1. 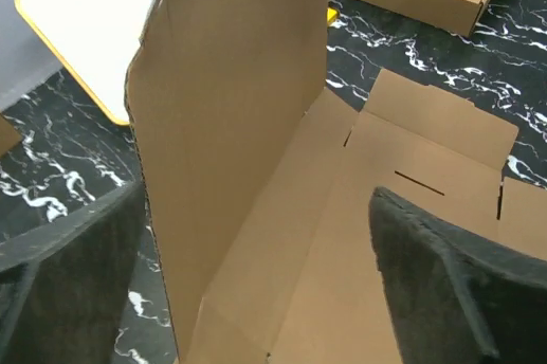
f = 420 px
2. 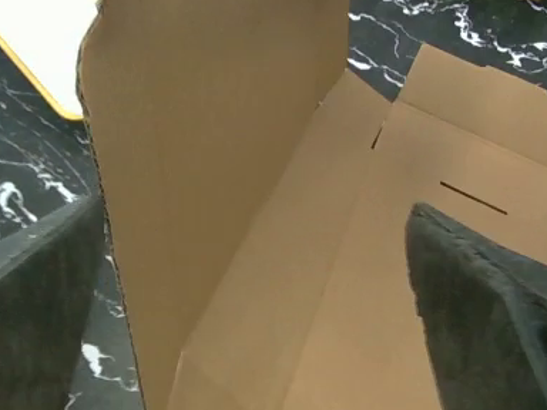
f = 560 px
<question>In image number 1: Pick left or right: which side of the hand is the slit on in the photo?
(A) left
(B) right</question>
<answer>B</answer>
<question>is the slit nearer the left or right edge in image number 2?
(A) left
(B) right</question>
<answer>B</answer>
